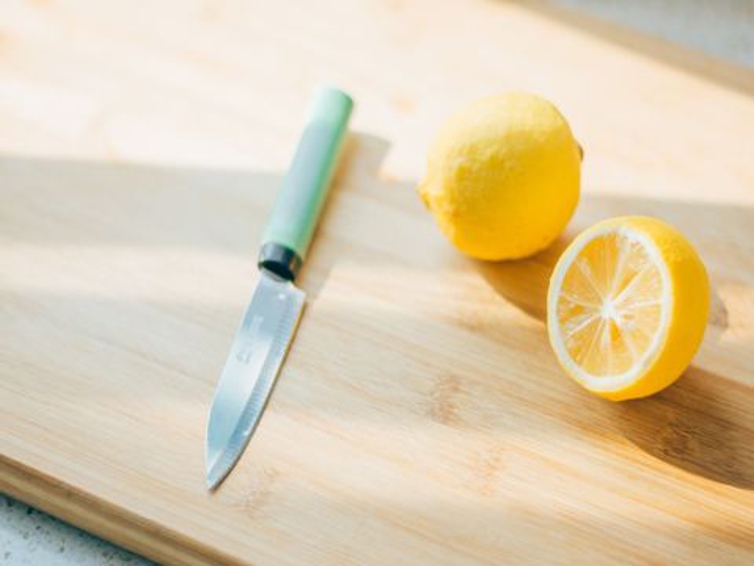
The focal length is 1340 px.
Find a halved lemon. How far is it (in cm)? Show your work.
Pixel: (627, 307)
Endpoints: (608, 398), (647, 217)
Size in pixels = sqrt((647 - 608)^2 + (398 - 217)^2) = 185 px
Real size ≈ 6.3 cm
Distance = focal length * real size / size in pixels = 1340 * 6.3 / 185 = 45.6 cm
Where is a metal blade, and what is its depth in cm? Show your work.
Pixel: (250, 371)
Endpoints: (209, 488), (283, 280)
Size in pixels = sqrt((283 - 209)^2 + (488 - 280)^2) = 221 px
Real size ≈ 7.9 cm
Distance = focal length * real size / size in pixels = 1340 * 7.9 / 221 = 47.9 cm
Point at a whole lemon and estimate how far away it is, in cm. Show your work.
Pixel: (503, 176)
Endpoints: (470, 255), (538, 96)
Size in pixels = sqrt((538 - 470)^2 + (255 - 96)^2) = 173 px
Real size ≈ 6.0 cm
Distance = focal length * real size / size in pixels = 1340 * 6.0 / 173 = 46.5 cm
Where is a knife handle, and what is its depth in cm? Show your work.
Pixel: (305, 184)
Endpoints: (275, 272), (338, 90)
Size in pixels = sqrt((338 - 275)^2 + (272 - 90)^2) = 193 px
Real size ≈ 7.3 cm
Distance = focal length * real size / size in pixels = 1340 * 7.3 / 193 = 50.7 cm
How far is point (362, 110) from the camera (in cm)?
55.1
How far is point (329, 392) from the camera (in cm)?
48.6
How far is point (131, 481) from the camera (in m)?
0.467
